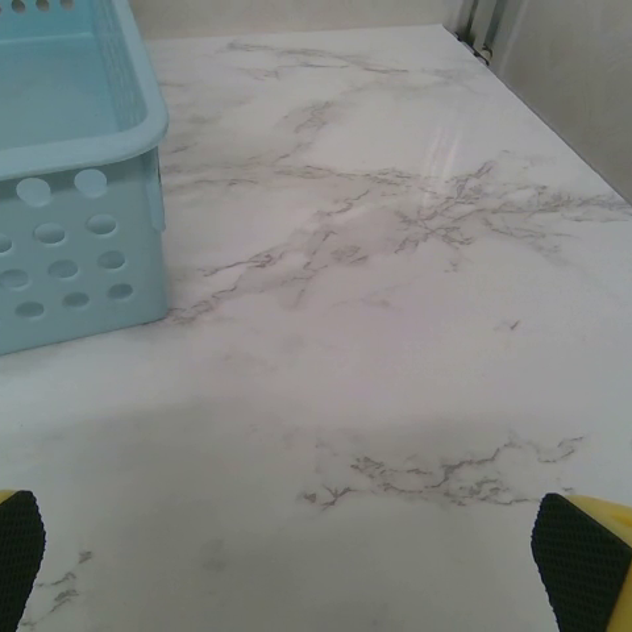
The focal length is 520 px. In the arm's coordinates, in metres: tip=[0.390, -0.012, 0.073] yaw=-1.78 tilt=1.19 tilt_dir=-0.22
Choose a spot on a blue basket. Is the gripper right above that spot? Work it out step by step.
Blue basket: pixel (9, 198)
Where the gripper would land: (280, 605)
Gap right in the picture ≈ -0.071 m
Gap up in the picture ≈ 0.073 m
Picture right, in the arm's axes = (cos(yaw), sin(yaw)) = (cos(-1.78), sin(-1.78)) = (-0.208, -0.978)
Picture up, in the arm's axes = (-sin(yaw), cos(yaw)) = (0.978, -0.208)
Move = gap right × picture right + gap up × picture up = -0.071 × (-0.208, -0.978) + 0.073 × (0.978, -0.208) = (0.086, 0.054) m
Goal = tip + move = (0.390, -0.012) + (0.086, 0.054) = (0.476, 0.042) m
Distance to move = √(0.086² + 0.054²) = 0.102 m
Lined up (within 0.02 m)? 0.102 ≥ 0.02, so no
